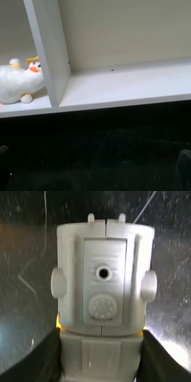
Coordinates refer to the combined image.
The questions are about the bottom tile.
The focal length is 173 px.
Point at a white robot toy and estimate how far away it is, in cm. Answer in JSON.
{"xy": [103, 281], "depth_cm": 7.7}
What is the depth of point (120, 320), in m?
0.079
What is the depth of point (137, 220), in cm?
14.6
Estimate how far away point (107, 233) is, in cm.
7.4
